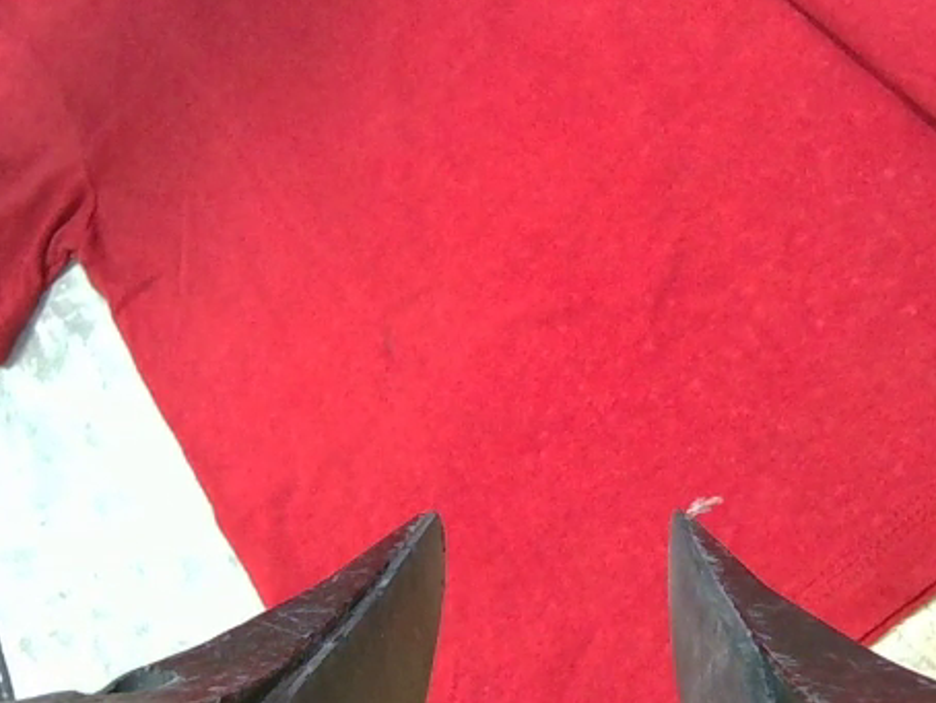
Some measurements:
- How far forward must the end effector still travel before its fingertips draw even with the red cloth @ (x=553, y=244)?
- 19.1 cm
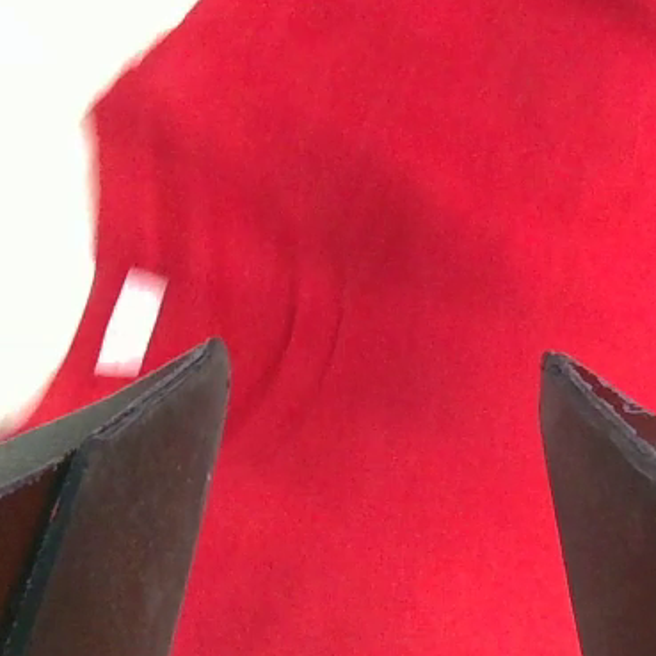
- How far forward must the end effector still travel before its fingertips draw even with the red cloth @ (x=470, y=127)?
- 14.8 cm
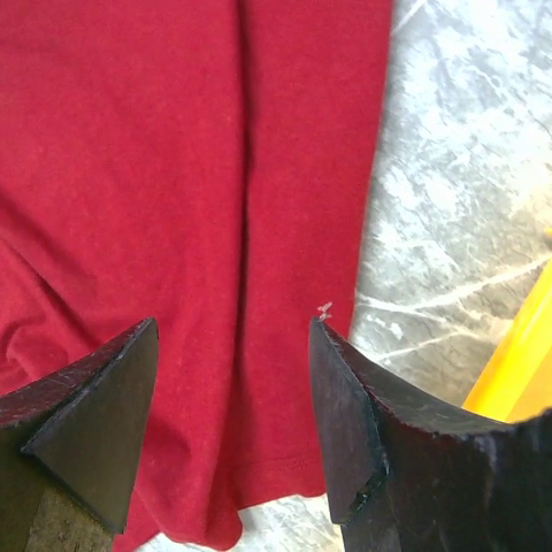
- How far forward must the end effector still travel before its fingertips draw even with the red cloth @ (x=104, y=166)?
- 15.6 cm
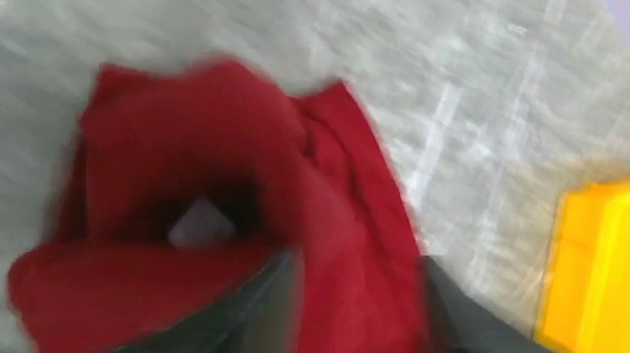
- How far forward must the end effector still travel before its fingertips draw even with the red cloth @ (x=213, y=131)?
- 9.7 cm
